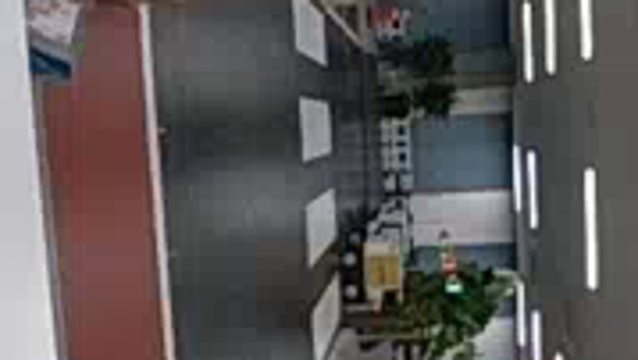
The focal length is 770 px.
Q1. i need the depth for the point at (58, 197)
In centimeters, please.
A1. 236.4 centimeters.

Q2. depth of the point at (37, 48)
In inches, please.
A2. 77.9 inches.

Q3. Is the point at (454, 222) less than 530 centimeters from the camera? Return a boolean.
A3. False

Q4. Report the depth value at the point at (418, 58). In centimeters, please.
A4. 1266.0 centimeters.

